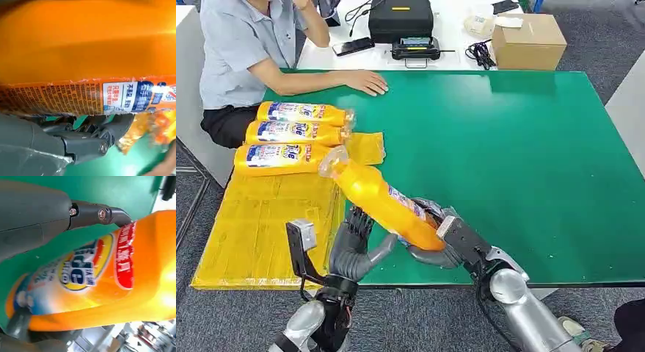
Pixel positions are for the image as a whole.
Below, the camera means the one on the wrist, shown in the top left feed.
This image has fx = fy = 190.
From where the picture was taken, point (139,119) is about 19.9 inches away.
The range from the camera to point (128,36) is 3.3 inches.
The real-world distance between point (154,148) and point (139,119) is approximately 7.6 inches.
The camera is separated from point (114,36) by 3.3 inches.
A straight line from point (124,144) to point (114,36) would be 17.8 inches long.
